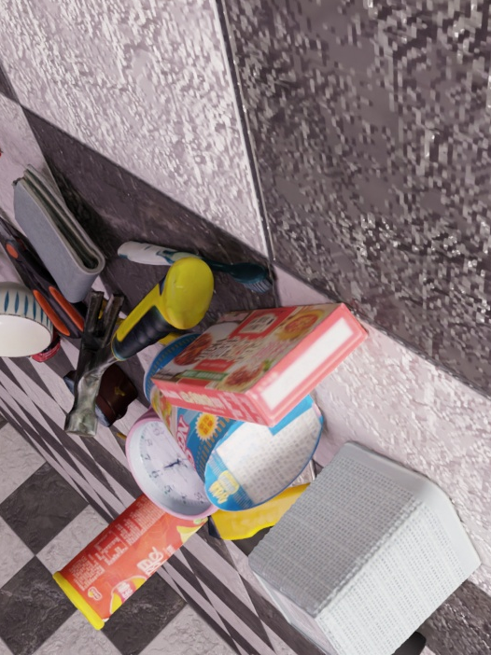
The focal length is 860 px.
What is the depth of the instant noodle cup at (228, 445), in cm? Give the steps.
Edges: (180, 336), (277, 496)
True size ≈ 13.5 cm
Size in the image = √((277 − 180)² + (496 − 336)²) = 187 px
Depth = focal length × true size ÷ size in the image = 860 × 13.5 ÷ 187 = 62.1 cm
